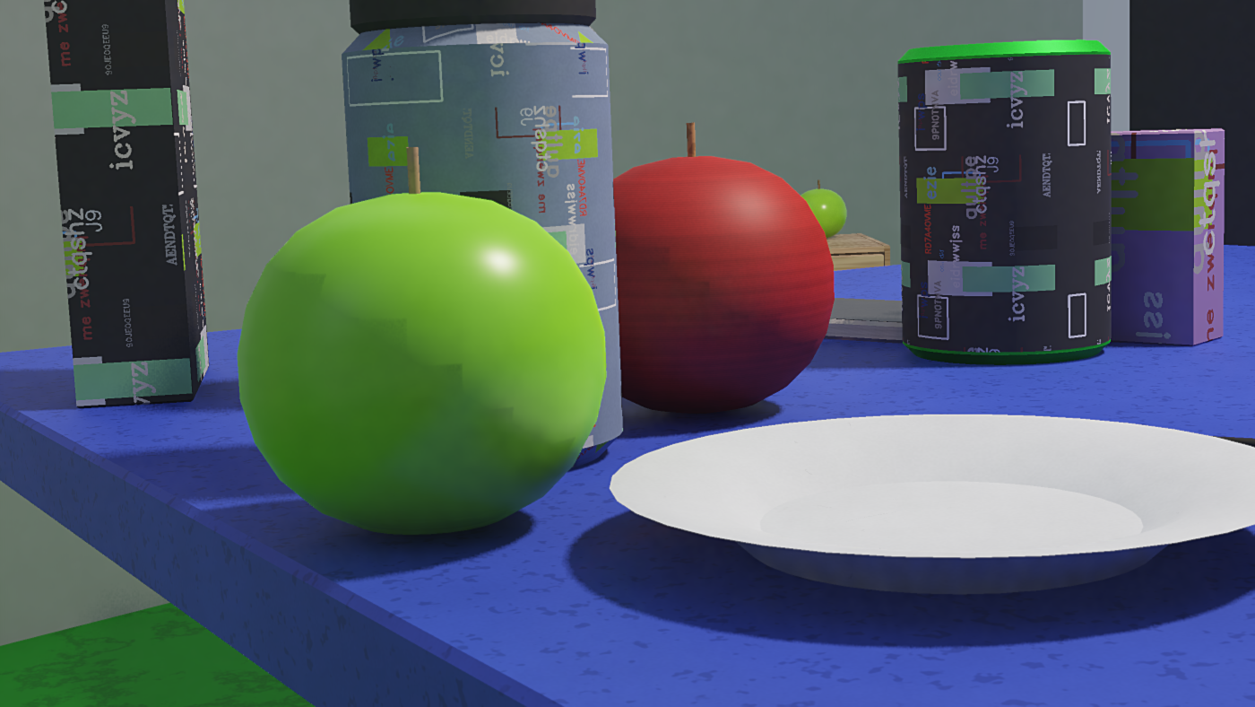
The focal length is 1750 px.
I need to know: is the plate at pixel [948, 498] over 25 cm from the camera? yep
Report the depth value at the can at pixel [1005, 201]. 59.3 cm
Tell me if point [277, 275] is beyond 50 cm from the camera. nope
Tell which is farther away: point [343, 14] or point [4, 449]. point [343, 14]
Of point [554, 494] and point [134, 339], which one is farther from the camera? point [134, 339]
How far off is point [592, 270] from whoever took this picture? 44.7 cm
